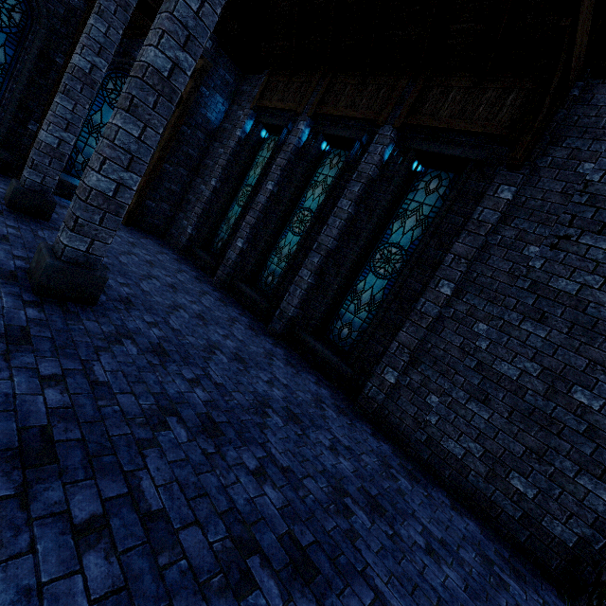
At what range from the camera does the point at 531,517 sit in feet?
14.2

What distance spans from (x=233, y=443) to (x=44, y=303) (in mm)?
2955

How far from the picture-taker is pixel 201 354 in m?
4.76

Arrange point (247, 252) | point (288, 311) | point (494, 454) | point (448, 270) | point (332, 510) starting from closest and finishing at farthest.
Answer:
point (332, 510) < point (494, 454) < point (448, 270) < point (288, 311) < point (247, 252)

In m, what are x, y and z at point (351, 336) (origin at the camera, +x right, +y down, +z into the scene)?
(1.13, 0.78, 7.04)

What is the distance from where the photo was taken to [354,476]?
3.88 m

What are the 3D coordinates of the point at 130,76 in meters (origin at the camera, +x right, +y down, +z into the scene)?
(-2.15, -2.83, 3.78)

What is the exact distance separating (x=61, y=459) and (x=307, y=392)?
3.94 meters

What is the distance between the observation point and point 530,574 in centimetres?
396

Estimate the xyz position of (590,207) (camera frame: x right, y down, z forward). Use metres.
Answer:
(4.46, -1.48, 4.70)

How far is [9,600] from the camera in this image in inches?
55.9

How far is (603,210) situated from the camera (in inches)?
181

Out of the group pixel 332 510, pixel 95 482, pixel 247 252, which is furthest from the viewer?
pixel 247 252

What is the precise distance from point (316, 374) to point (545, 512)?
14.0ft

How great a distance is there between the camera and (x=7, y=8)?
7.57 metres

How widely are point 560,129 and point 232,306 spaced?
777 centimetres

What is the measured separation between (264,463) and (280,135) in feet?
31.1

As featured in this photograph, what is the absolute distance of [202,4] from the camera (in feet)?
12.0

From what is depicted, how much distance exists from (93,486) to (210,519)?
868mm

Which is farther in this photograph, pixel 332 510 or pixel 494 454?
pixel 494 454

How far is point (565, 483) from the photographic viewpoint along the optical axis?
13.8 ft

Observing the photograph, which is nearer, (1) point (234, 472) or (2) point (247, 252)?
(1) point (234, 472)

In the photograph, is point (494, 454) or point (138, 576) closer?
point (138, 576)
